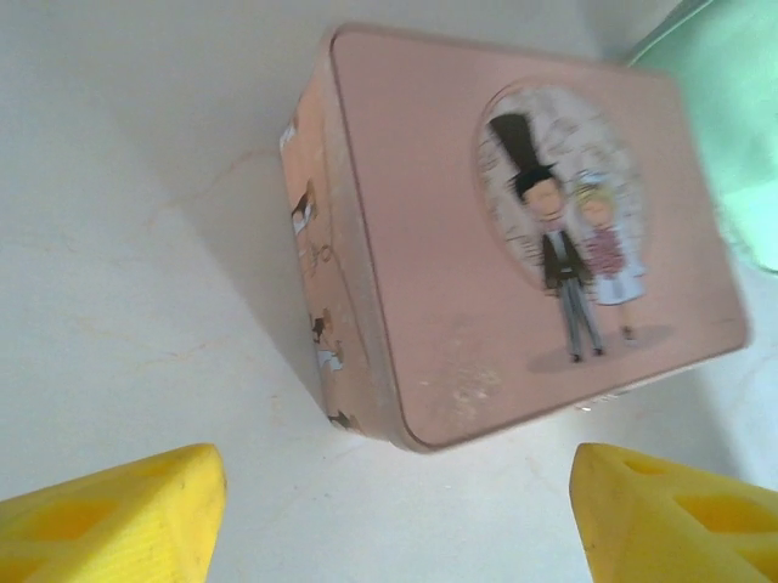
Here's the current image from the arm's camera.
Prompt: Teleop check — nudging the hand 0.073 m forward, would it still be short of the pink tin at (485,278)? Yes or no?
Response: Yes

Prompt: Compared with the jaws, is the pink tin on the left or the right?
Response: Right

